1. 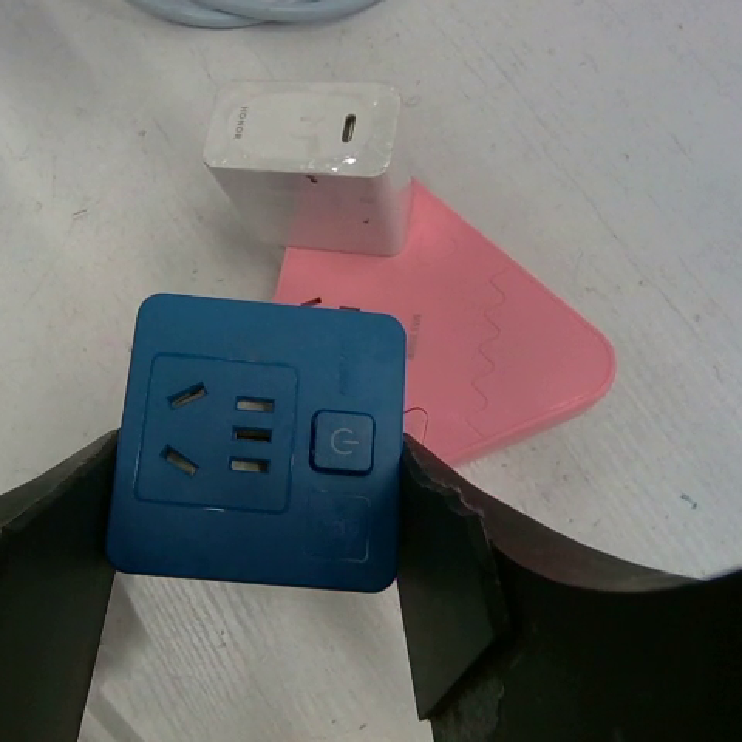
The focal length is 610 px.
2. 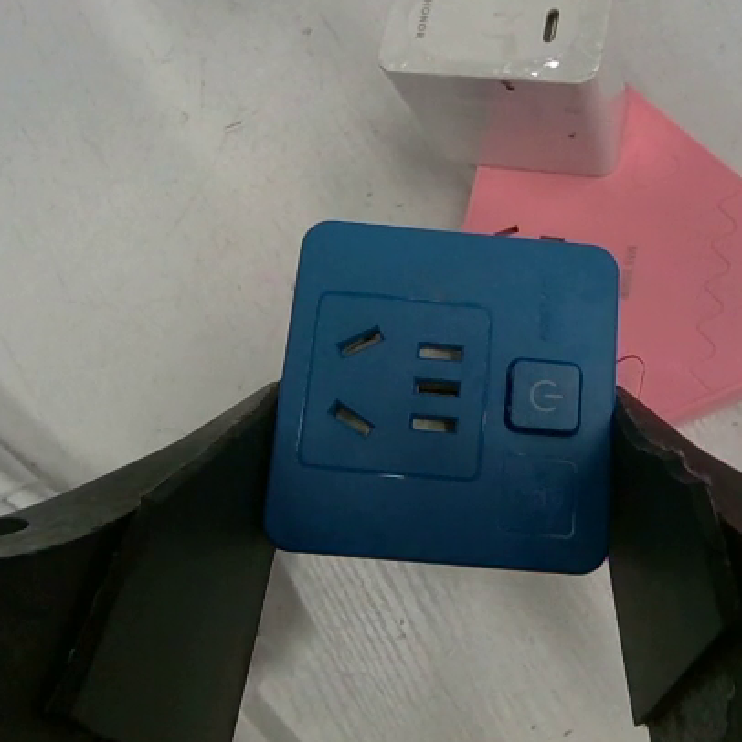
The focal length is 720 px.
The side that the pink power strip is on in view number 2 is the right.
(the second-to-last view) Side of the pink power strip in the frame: right.
